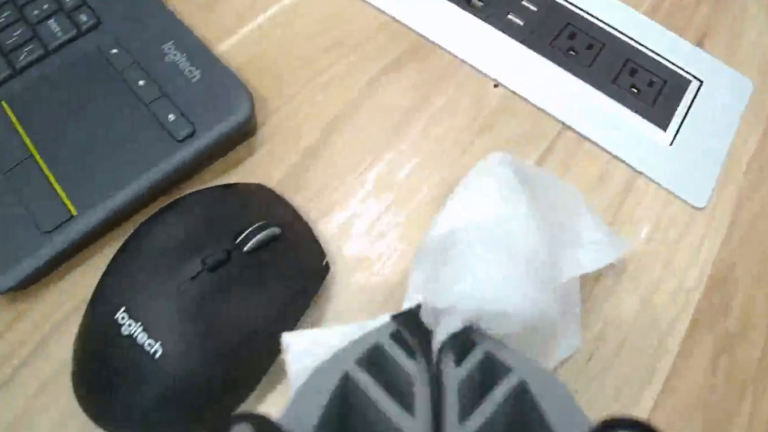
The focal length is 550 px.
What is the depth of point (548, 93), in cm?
30.3
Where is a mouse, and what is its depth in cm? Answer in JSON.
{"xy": [195, 314], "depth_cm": 17.5}
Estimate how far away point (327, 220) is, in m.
0.24
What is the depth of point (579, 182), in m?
0.27
